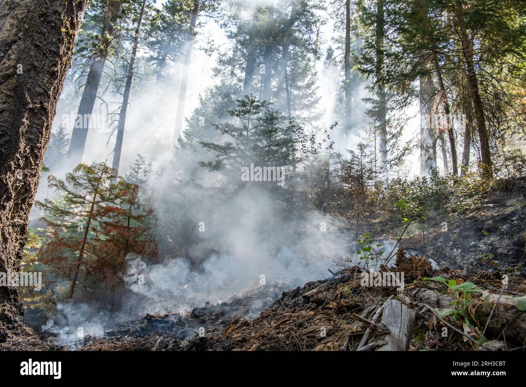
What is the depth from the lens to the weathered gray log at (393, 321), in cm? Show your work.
Edges: (399, 300), (392, 351)
Physical size parallel to the image plane ≈ 36.0 cm
Apparent size = √((399 − 392)² + (351 − 300)²) = 51 px
Focal length ≈ 260 px
Distance = focal length × physical size ÷ apparent size = 260 × 36.0 ÷ 51 = 183.5 cm
